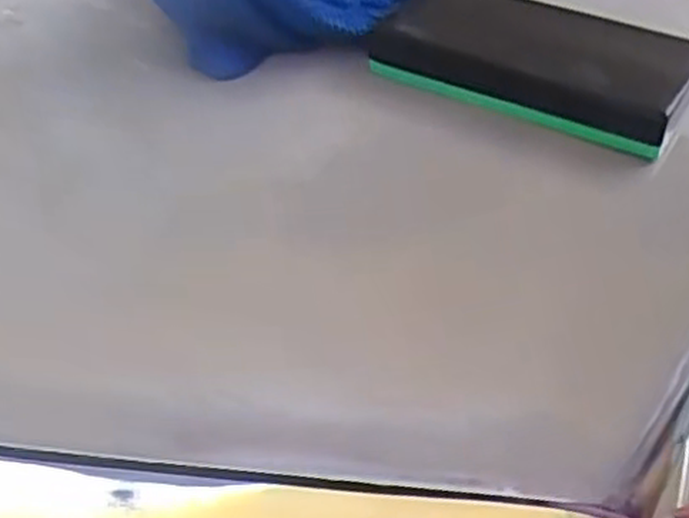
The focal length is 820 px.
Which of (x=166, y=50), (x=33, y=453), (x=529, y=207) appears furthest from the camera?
(x=166, y=50)

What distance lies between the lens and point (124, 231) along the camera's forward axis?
0.967 ft

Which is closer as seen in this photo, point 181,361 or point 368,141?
point 181,361

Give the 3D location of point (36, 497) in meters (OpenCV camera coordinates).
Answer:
(-0.084, 0.066, 0.230)

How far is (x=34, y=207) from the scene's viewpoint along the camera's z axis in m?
0.30

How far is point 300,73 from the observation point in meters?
0.37

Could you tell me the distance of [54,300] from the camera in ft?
0.90

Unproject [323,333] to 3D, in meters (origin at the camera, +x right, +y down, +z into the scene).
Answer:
(-0.007, 0.025, 0.271)

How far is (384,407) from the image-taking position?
0.813ft

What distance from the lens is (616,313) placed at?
0.28m

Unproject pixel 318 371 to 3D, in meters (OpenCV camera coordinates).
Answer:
(-0.008, 0.036, 0.259)

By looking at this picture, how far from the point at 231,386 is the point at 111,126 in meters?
0.13

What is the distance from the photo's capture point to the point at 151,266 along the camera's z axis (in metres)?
0.29

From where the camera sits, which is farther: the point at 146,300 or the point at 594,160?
the point at 594,160

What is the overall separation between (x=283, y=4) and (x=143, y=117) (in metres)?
0.07

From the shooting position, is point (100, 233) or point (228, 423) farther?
point (100, 233)

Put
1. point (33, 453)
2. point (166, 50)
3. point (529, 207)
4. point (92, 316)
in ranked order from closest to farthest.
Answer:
point (33, 453), point (92, 316), point (529, 207), point (166, 50)

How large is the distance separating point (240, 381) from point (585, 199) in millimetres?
155

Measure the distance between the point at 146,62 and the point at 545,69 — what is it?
171 millimetres

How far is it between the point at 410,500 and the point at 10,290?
0.476 ft

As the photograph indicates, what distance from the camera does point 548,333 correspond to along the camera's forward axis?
0.900ft

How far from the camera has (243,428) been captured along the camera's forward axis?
244 millimetres

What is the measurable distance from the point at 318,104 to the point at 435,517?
0.19 meters
